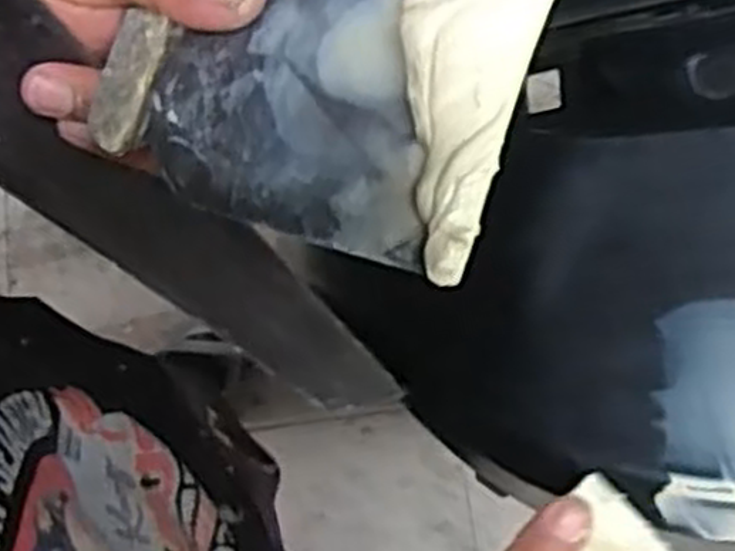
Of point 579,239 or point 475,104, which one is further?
point 579,239

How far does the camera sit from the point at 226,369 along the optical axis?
1.411m

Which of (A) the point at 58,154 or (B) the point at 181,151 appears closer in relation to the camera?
(B) the point at 181,151

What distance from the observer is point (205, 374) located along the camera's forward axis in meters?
1.408

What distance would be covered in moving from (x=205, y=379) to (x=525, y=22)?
1222 millimetres

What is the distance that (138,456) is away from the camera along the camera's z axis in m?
0.405

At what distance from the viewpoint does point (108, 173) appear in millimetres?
314

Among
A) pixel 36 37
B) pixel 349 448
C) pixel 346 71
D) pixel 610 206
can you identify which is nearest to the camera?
pixel 346 71

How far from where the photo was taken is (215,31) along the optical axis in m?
0.260

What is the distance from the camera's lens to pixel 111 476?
1.249 feet

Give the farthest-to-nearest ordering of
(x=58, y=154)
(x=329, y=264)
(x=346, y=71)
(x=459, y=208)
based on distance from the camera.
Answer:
(x=329, y=264) → (x=58, y=154) → (x=346, y=71) → (x=459, y=208)

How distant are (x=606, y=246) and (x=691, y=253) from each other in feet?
0.091

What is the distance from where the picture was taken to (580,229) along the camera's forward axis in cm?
36.0

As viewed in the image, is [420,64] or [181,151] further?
[181,151]

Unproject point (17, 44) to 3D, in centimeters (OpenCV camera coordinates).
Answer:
(-9.5, -6.3, 27.9)

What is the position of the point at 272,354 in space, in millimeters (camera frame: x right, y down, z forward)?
(-37, 30, 402)

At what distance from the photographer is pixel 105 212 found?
1.090ft

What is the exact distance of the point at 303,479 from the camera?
1.425 meters

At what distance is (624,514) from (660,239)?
3.48 inches

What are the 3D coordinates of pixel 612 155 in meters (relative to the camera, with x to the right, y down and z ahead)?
(0.083, -0.041, 0.362)

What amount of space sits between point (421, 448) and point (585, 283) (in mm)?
1096

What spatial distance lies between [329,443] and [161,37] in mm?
1198

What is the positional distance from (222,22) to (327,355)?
6.68 inches
